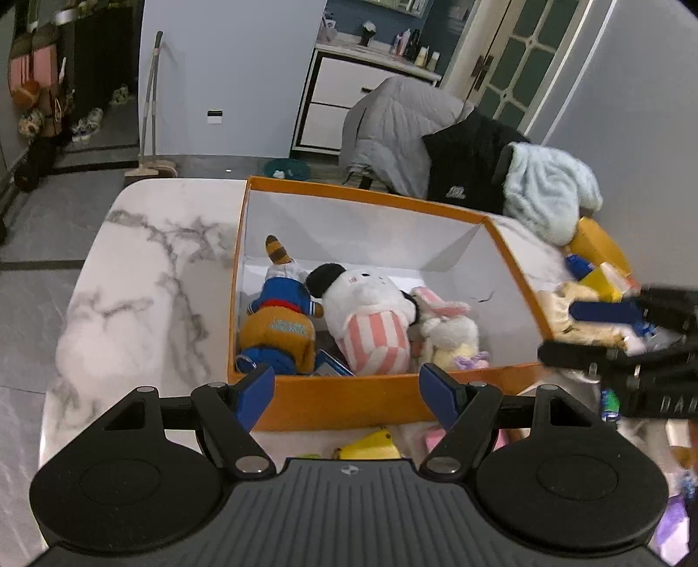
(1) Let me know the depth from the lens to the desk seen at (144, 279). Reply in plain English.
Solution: That's 30.0 centimeters.
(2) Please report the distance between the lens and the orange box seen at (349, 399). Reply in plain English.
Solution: Estimated at 20.0 centimeters.
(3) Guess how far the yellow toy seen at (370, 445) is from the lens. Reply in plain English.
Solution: 24.2 centimeters.
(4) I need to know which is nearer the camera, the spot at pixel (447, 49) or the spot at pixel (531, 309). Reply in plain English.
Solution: The spot at pixel (531, 309) is closest.
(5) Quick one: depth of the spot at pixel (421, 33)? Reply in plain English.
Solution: Estimated at 156.0 centimeters.
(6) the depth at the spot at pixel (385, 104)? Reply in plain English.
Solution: I'd estimate 76.3 centimeters.
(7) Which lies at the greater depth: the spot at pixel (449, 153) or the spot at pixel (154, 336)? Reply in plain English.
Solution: Looks like the spot at pixel (449, 153).
